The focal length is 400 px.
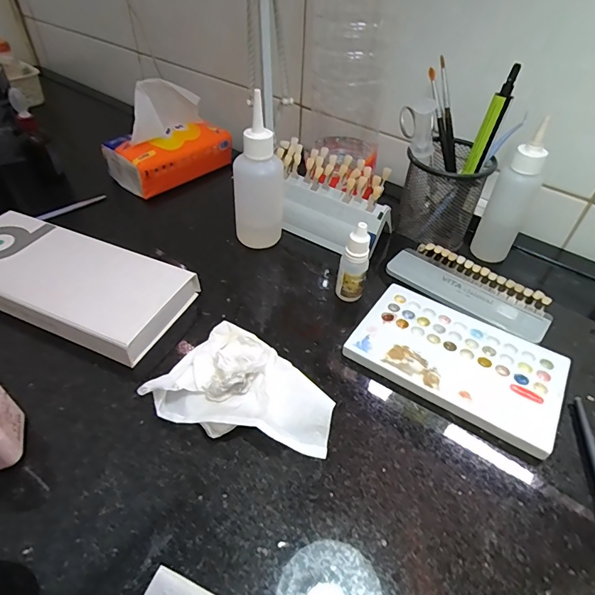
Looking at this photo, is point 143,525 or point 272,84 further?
point 272,84

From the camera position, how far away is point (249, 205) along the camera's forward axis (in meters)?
0.393

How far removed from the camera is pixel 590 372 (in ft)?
1.064

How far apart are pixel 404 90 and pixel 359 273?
28.6cm

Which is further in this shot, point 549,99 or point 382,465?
point 549,99

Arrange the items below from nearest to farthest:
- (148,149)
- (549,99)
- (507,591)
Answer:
(507,591)
(549,99)
(148,149)

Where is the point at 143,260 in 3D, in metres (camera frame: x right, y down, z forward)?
(-0.141, -0.034, 0.369)

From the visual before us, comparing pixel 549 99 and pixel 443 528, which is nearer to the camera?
pixel 443 528

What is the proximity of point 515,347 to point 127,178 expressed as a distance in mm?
574

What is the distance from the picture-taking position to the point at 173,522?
0.234 meters

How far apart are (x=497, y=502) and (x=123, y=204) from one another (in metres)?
0.626

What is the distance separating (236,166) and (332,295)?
150 mm

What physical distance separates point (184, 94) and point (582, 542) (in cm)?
66.6

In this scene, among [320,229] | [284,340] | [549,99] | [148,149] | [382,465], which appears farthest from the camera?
[148,149]

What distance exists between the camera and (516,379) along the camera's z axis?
1.001ft

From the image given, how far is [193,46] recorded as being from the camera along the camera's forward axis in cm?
97.0

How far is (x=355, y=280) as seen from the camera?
0.353 m

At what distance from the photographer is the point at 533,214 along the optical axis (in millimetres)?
478

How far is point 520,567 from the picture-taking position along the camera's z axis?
0.225m

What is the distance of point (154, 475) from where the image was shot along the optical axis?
25.3cm

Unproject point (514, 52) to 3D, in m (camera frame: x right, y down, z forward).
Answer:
(0.265, -0.298, 0.493)

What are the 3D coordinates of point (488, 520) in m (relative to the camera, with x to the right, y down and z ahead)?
(0.114, 0.133, 0.242)

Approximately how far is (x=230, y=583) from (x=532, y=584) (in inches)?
6.39
